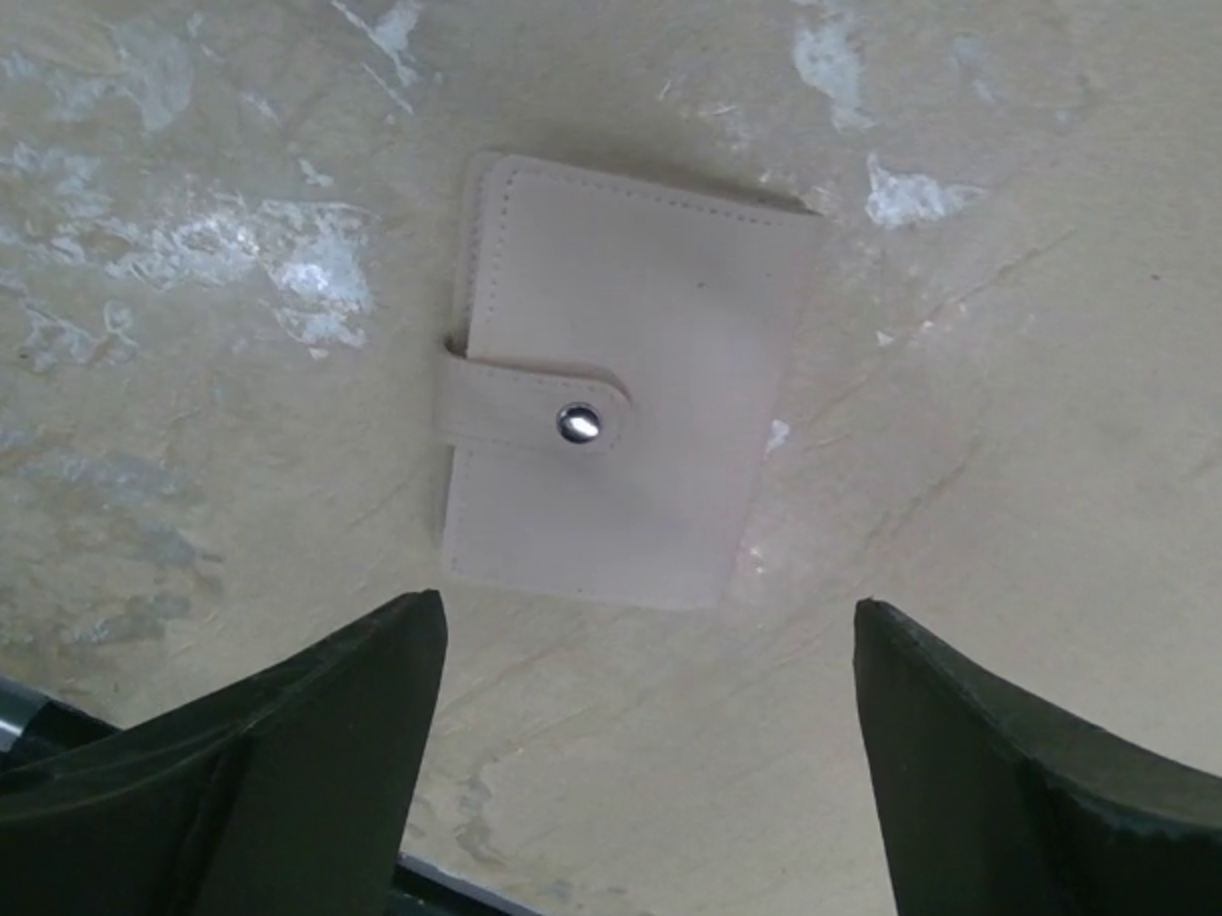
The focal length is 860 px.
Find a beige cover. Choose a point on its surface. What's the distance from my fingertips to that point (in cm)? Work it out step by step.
Where the fingertips would meet: at (645, 615), depth: about 14.8 cm
Beige cover: at (633, 281), depth: about 18.3 cm
Ahead = object depth - fingertip depth = 18.3 - 14.8 = 3.5 cm
Right of the fingertips: about -0.4 cm
Down from the fingertips: about -6.5 cm
Straight-line distance = sqrt(ahead^2 + right^2 + down^2) = sqrt(3.5^2 + (-0.4)^2 + (-6.5)^2) = 7.4 cm
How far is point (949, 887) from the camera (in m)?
0.096
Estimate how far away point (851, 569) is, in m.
0.248
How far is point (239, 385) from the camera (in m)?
0.205
